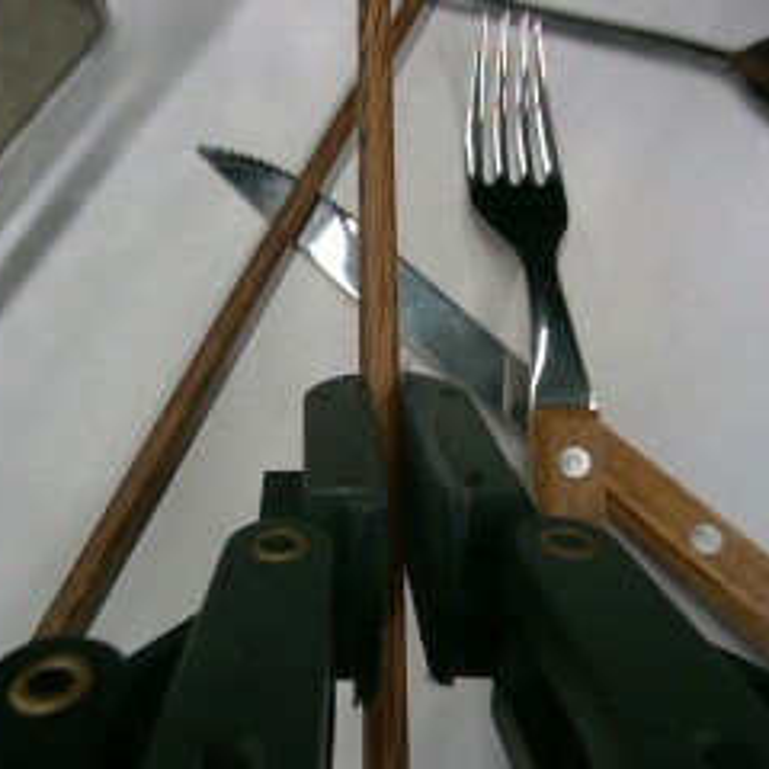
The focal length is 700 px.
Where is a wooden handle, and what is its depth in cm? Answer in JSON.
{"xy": [754, 594], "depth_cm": 13.3}
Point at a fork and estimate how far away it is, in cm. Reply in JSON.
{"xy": [514, 177], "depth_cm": 17.1}
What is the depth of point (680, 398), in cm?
15.6
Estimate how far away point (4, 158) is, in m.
0.169
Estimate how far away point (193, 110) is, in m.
0.176
